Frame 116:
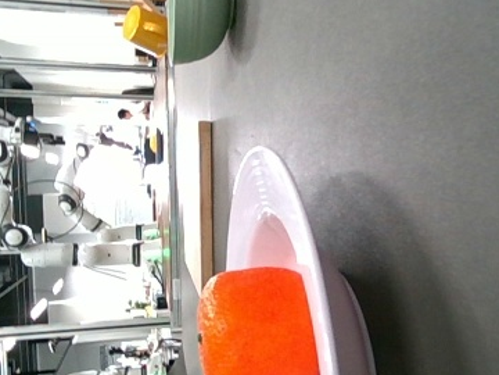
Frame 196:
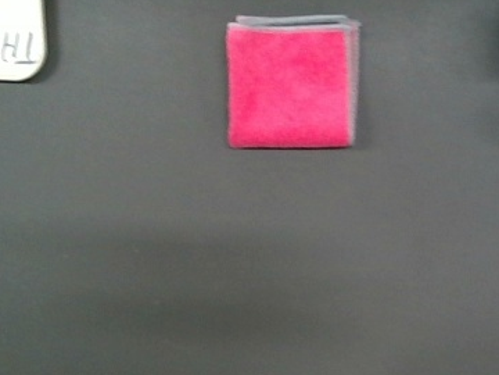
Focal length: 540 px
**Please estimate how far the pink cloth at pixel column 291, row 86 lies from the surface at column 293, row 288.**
20.7 centimetres.

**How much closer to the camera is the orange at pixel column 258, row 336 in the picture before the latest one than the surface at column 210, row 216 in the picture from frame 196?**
35.6 centimetres.

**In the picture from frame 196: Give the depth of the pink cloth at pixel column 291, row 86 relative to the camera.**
51.4 centimetres.

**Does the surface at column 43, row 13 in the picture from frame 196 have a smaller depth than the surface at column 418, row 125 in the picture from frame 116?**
No.

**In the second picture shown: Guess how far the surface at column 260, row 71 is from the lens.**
51.7 centimetres.

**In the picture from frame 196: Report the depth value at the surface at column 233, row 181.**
55.7 centimetres.

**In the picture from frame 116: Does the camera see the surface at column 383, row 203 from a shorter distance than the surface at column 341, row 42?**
Yes.

